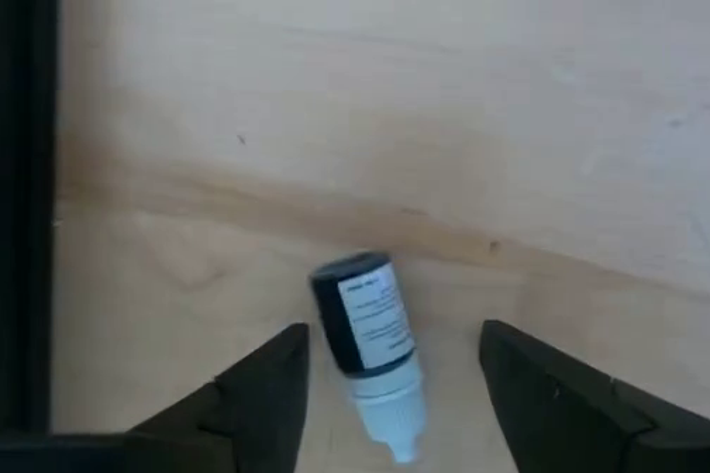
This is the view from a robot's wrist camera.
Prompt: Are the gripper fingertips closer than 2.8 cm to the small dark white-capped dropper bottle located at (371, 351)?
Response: yes

